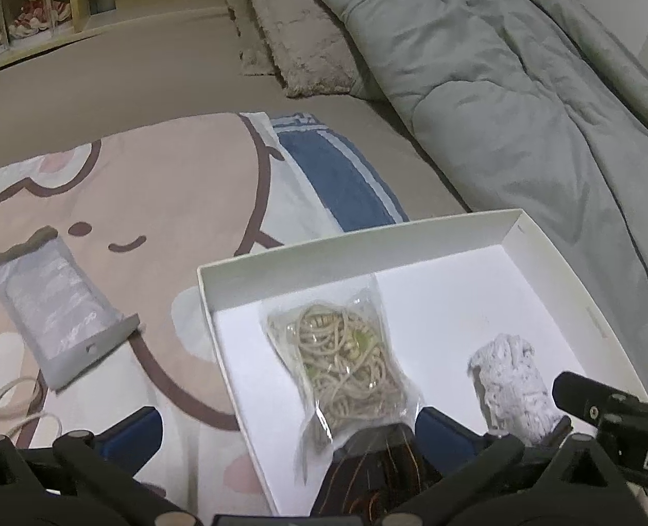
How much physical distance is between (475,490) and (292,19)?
0.650m

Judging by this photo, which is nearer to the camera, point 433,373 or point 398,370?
point 398,370

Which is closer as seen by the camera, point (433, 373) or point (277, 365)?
point (277, 365)

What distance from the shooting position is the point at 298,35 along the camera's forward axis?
532mm

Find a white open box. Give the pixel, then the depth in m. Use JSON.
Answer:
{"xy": [543, 253], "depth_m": 0.334}

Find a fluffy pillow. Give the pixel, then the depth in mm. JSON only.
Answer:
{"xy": [290, 33], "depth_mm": 533}

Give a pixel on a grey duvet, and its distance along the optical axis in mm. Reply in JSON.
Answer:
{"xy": [521, 100], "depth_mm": 407}

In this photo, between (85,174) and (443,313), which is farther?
(85,174)

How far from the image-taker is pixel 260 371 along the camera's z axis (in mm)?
236

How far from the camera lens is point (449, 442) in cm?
10.7

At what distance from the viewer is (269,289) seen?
26.3cm

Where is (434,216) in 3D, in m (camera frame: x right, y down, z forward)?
(0.120, -0.052, 0.407)

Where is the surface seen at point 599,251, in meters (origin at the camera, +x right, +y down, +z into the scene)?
(0.270, -0.023, 0.306)

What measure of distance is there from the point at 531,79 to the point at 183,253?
1.630 ft

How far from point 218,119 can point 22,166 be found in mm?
233

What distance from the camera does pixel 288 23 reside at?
534 mm

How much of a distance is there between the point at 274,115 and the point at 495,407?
442 millimetres

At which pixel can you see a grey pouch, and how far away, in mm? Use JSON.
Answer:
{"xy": [57, 305], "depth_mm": 224}

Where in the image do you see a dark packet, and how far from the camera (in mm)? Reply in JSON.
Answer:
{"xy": [378, 470], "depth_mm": 168}

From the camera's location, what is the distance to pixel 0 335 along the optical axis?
8.42 inches

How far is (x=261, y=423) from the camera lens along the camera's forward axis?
0.213m

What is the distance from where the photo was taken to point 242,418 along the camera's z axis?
21.3 centimetres
